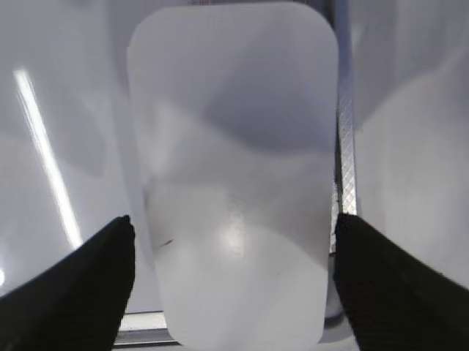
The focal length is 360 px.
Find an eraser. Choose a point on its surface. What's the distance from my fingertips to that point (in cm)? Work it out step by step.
Where the fingertips would meet: at (232, 237), depth ≈ 12.1 cm
Eraser: at (232, 176), depth ≈ 11.3 cm
Ahead = object depth − fingertip depth = 11.3 − 12.1 = -0.8 cm
Right of the fingertips ≈ 0.0 cm
Down from the fingertips ≈ -2.1 cm
Total distance = √(ahead² + right² + down²) = √((-0.8)² + 0.0² + (-2.1)²) = 2.2 cm
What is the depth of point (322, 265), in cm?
12.6
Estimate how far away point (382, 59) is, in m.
0.13
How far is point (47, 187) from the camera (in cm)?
15.4
